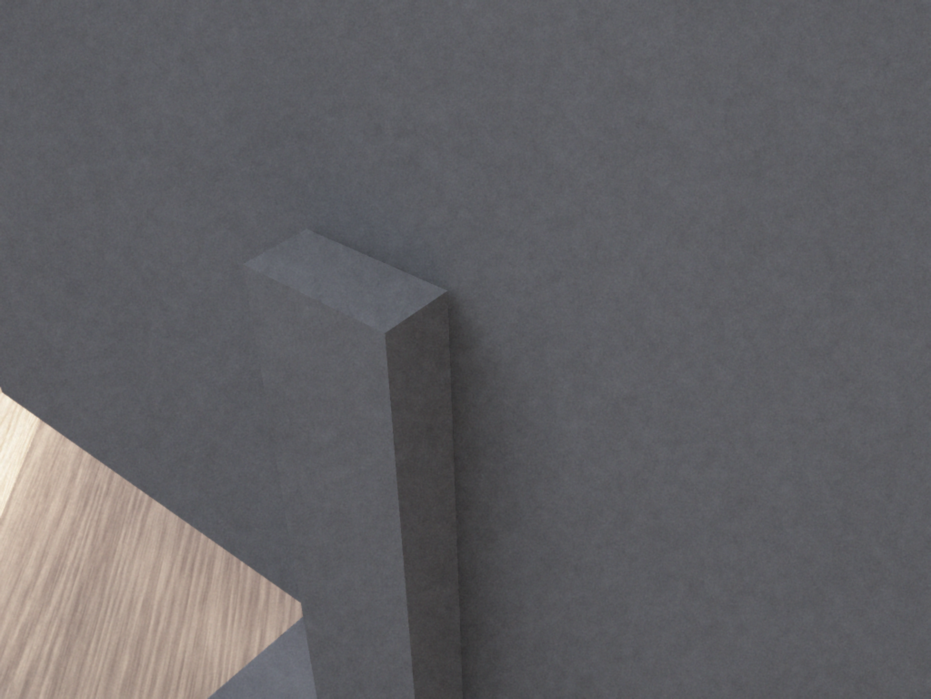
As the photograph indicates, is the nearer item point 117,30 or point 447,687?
point 117,30

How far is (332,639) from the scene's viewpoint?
38.5 cm

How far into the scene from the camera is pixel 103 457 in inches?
20.59

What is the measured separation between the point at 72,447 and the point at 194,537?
4.77 inches

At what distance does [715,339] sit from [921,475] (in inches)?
2.02

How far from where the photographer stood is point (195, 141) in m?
0.336

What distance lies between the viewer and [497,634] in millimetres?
361

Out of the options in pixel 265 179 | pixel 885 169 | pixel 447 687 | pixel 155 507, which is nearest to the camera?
pixel 885 169

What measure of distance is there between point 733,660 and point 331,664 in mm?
168

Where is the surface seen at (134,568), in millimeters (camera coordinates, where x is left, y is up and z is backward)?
(182, -120, -583)

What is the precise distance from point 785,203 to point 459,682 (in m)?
0.242

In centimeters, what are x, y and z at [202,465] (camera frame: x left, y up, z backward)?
(11.2, -4.9, -45.1)

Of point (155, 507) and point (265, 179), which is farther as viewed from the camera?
point (155, 507)

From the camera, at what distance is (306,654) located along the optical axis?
52.2 centimetres

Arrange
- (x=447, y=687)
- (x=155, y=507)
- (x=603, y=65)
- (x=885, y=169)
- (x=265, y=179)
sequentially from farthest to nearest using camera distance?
(x=155, y=507) → (x=447, y=687) → (x=265, y=179) → (x=603, y=65) → (x=885, y=169)

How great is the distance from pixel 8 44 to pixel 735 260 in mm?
288

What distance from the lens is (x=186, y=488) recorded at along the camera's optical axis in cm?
47.4

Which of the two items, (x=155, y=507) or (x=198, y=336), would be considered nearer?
(x=198, y=336)

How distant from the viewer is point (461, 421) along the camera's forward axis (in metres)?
0.316

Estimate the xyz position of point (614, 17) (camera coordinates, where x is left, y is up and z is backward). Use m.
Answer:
(-0.030, 0.067, -0.216)

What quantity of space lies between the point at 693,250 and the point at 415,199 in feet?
0.271

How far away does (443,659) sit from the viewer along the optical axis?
1.218 ft

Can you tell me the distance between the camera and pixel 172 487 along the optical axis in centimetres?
48.4
